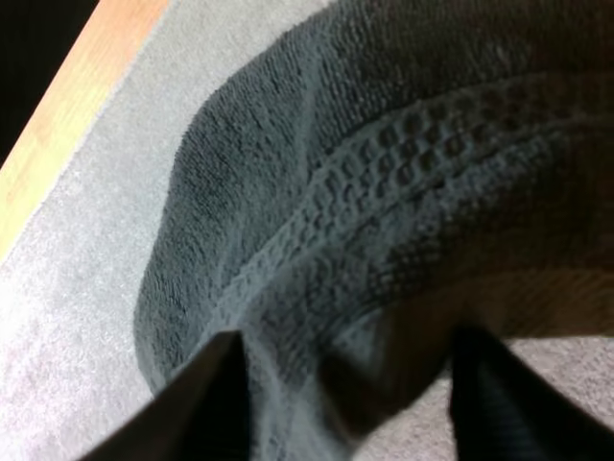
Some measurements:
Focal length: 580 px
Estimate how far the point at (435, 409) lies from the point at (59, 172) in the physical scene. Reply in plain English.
approx 29.0 centimetres
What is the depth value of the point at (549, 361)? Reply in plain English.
Roughly 20.9 centimetres from the viewpoint.
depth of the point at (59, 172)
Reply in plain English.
Maybe 39.0 centimetres.
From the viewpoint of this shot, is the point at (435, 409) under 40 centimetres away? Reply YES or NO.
YES.
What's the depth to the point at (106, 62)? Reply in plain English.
Roughly 35.4 centimetres.
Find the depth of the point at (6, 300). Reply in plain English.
Around 44.0 centimetres.
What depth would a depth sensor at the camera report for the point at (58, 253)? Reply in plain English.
It's 39.5 centimetres away.
